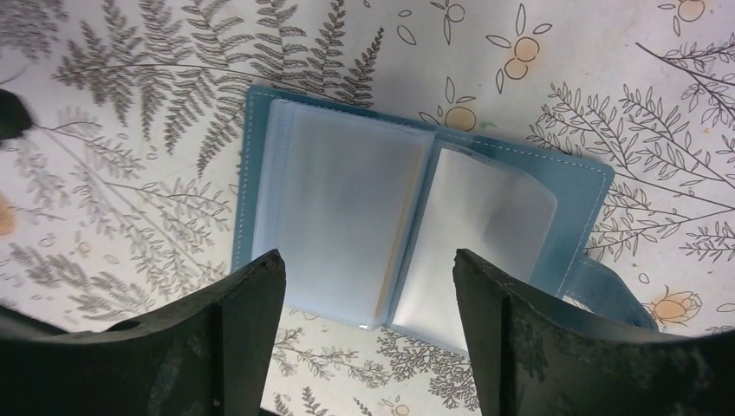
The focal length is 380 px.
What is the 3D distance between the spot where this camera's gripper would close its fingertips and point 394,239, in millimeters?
20

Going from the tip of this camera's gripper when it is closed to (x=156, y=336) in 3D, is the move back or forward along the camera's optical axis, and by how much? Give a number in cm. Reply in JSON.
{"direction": "back", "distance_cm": 8.3}

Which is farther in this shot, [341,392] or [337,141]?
[341,392]

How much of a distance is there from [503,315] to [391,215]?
7.6 cm

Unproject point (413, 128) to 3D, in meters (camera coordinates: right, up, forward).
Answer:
(0.018, 0.035, 0.156)

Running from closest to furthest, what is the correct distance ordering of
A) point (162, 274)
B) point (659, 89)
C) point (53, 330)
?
point (659, 89), point (162, 274), point (53, 330)

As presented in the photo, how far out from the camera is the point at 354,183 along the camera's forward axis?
0.523 feet

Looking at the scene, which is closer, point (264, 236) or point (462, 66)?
point (462, 66)

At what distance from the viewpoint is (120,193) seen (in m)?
0.192

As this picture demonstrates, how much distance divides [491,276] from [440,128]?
74 mm

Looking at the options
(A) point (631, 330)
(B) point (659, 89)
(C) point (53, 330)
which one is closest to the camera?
(A) point (631, 330)

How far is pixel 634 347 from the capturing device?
0.047m

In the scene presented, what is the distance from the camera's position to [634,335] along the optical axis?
0.064 metres

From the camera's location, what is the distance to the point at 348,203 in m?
0.163

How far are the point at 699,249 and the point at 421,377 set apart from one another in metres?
0.144

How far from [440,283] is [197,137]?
5.23 inches

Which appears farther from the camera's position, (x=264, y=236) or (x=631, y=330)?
(x=264, y=236)

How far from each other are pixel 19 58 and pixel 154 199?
8.9 centimetres

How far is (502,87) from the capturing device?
0.153 metres

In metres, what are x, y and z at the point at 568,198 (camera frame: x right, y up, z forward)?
(0.085, 0.006, 0.161)

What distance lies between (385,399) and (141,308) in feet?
0.489

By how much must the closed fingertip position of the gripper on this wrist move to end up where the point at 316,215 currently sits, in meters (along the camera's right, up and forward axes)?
(-0.023, 0.017, 0.017)

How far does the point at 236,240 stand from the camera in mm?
186

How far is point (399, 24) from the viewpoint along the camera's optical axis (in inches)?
5.95

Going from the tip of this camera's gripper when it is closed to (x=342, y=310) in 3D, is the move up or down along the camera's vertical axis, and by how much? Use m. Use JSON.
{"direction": "down", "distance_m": 0.029}

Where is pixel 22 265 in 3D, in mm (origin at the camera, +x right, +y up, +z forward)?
(-203, -31, 216)

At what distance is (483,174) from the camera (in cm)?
14.6
